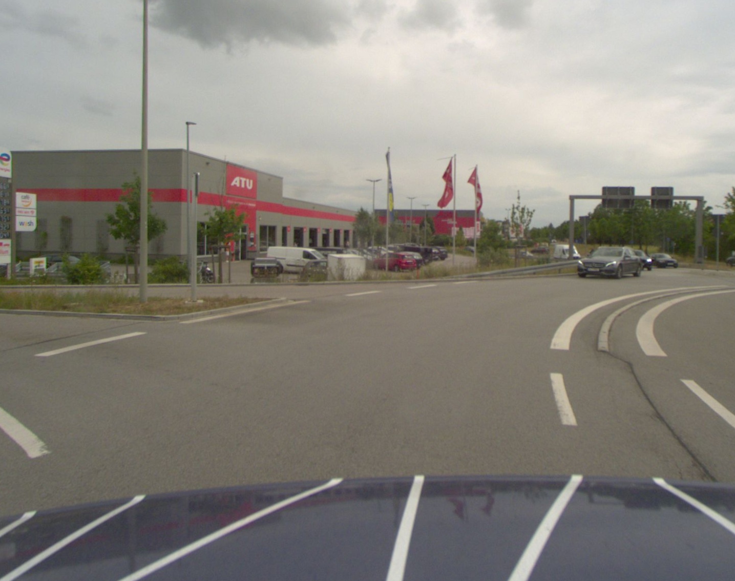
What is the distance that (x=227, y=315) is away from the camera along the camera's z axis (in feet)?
34.8

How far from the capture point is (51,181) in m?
40.1

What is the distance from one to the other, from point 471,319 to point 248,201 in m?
40.0

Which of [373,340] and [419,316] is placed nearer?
[373,340]

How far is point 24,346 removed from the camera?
328 inches

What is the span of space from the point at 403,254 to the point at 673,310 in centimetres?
2862

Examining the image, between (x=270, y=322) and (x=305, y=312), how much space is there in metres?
1.26

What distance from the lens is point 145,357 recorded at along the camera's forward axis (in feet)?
23.4

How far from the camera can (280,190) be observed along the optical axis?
173 ft

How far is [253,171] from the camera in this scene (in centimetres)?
4676

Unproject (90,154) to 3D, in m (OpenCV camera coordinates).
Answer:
(-21.64, -10.88, 38.95)

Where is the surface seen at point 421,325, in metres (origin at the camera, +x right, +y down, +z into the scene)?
(1.13, 0.66, 9.20)

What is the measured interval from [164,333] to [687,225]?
253 ft

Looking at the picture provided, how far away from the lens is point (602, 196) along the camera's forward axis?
41600mm

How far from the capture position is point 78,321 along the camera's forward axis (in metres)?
10.5

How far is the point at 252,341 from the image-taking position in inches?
314

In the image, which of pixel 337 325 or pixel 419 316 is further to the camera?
pixel 419 316

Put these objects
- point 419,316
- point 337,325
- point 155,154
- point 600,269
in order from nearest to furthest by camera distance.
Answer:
point 337,325 < point 419,316 < point 600,269 < point 155,154

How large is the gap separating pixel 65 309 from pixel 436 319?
874 cm

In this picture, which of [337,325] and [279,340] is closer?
[279,340]

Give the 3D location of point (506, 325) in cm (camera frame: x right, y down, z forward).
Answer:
(279, 67, 905)

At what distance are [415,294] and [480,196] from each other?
1938 cm

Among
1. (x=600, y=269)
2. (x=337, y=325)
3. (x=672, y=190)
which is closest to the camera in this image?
(x=337, y=325)
